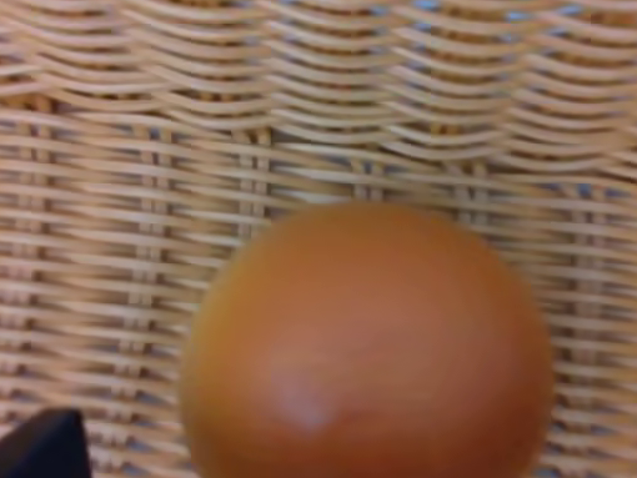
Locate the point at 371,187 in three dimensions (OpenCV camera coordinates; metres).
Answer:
(0.012, -0.012, 0.173)

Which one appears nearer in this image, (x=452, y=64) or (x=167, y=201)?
(x=452, y=64)

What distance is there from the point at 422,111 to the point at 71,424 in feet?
0.31

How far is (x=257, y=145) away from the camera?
17.3cm

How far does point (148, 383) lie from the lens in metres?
0.17

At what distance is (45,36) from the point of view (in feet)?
0.52

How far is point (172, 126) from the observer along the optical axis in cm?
17.2

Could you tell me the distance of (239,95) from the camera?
16.7cm

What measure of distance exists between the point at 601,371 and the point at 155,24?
0.407 feet

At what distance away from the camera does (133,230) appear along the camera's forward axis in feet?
0.57

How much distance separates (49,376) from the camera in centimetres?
17.3

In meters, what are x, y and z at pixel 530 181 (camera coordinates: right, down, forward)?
(0.049, -0.013, 0.172)

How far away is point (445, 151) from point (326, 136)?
1.06 inches

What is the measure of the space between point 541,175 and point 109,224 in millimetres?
99

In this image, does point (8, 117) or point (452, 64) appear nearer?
point (452, 64)

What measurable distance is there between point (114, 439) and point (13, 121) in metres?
0.07

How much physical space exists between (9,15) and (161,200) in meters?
0.05

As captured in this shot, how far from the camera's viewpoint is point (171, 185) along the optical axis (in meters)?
0.17

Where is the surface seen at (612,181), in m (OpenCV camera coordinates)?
(0.067, -0.013, 0.171)

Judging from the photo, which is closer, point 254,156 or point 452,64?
point 452,64

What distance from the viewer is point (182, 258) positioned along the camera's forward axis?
174mm
